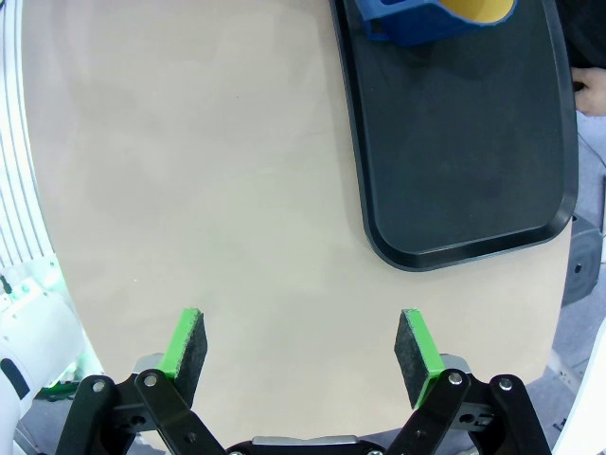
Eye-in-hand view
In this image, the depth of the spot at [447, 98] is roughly 0.283 m.
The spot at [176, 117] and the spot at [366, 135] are 0.170 m apart.
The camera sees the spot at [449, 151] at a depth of 0.298 m.
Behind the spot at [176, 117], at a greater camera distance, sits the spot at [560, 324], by 1.182 m.
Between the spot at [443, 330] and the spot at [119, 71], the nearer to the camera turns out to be the spot at [119, 71].
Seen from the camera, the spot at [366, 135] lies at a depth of 0.289 m.
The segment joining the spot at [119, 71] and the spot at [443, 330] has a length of 0.432 m.
